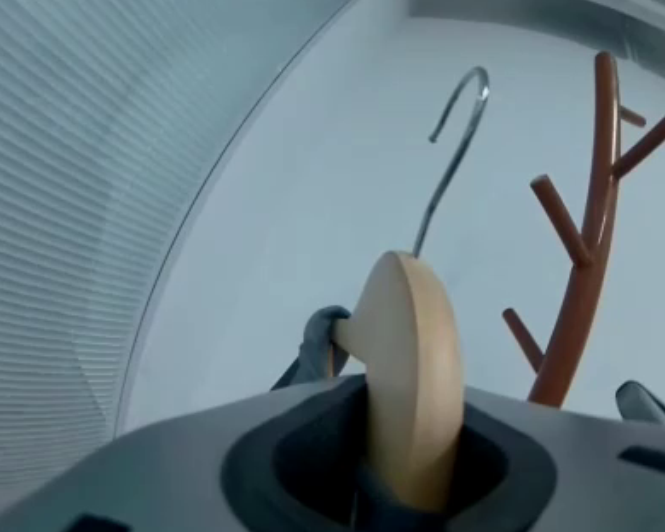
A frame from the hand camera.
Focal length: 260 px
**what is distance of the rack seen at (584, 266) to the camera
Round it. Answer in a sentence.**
The distance between the lens and the rack seen at (584, 266) is 15cm.

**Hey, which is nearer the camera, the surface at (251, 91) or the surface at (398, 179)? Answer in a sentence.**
In the comparison between the surface at (251, 91) and the surface at (398, 179), the closer to the camera is the surface at (251, 91).

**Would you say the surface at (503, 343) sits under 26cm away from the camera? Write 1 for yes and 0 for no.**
0

